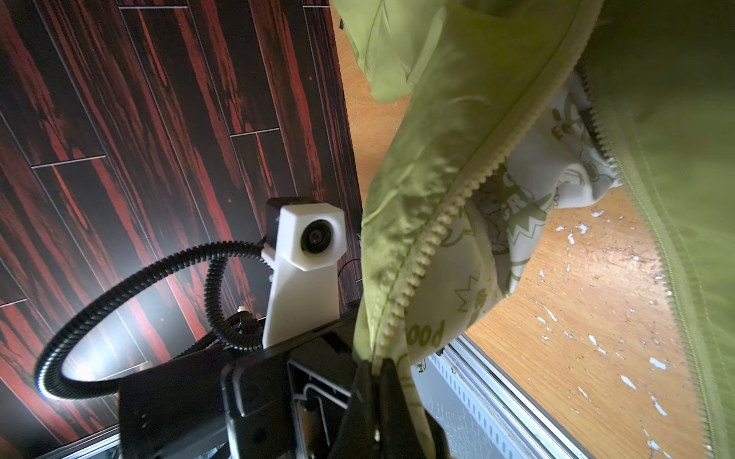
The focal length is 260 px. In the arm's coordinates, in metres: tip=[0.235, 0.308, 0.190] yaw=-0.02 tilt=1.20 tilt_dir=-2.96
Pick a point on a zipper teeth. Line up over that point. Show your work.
Zipper teeth: pixel (437, 227)
Going straight down, the gripper lands at: (658, 242)
Offset right in the picture ≈ -0.013 m
Offset up in the picture ≈ 0.047 m
Picture right, in the arm's axes = (cos(yaw), sin(yaw)) = (cos(-0.02), sin(-0.02)) = (1.000, -0.020)
Picture up, in the arm's axes = (-sin(yaw), cos(yaw)) = (0.020, 1.000)
Move = offset right × picture right + offset up × picture up = -0.013 × (1.000, -0.020) + 0.047 × (0.020, 1.000) = (-0.012, 0.047) m
Target = tip + move = (0.235, 0.308) + (-0.012, 0.047) = (0.223, 0.355) m
Distance to move = √((-0.012)² + 0.047²) = 0.049 m
Lined up to begin with (within 0.02 m)? 0.049 ≥ 0.02, so no
